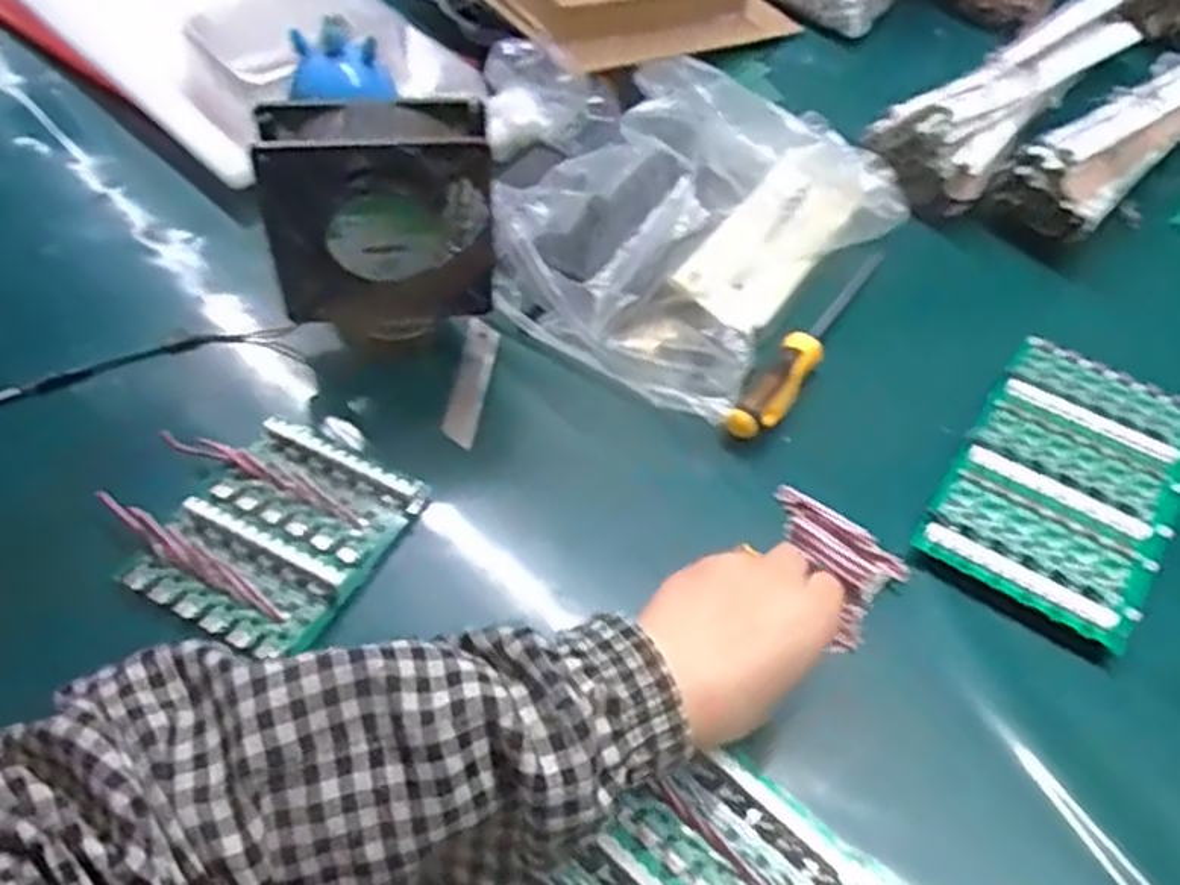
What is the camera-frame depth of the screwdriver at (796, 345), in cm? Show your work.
Edges: (878, 251), (737, 439)
True span across the line of sight ~ 14.6 cm
Span in the image = sqrt((878 - 737)**2 + (439 - 251)**2) = 235 px
Focal length ~ 990 px
Distance from the camera = focal length * true span / span in the image = 990 * 14.6 / 235 = 61.5 cm
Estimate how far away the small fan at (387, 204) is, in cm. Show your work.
Edges: (259, 210), (491, 210)
True span across the line of sight ~ 13.2 cm
Span in the image = 491 - 259 = 232 px
Distance from the camera = focal length * true span / span in the image = 990 * 13.2 / 232 = 56.3 cm
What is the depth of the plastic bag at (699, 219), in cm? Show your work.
Edges: (786, 109), (560, 352)
True span across the line of sight ~ 21.3 cm
Span in the image = sqrt((786 - 560)**2 + (352 - 109)**2) = 332 px
Distance from the camera = focal length * true span / span in the image = 990 * 21.3 / 332 = 63.5 cm
